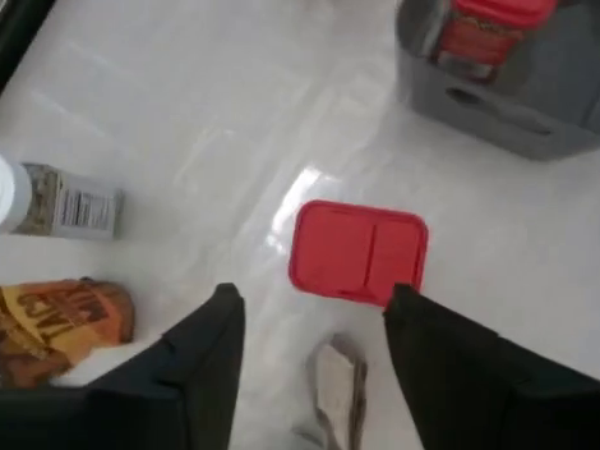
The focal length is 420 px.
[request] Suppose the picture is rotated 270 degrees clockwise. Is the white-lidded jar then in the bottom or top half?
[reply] Bottom
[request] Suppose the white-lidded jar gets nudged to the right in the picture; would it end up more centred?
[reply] Yes
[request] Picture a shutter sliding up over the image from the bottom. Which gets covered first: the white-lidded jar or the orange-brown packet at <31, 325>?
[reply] The orange-brown packet
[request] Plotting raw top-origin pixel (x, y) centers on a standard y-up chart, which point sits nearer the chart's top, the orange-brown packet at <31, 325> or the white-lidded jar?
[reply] The orange-brown packet
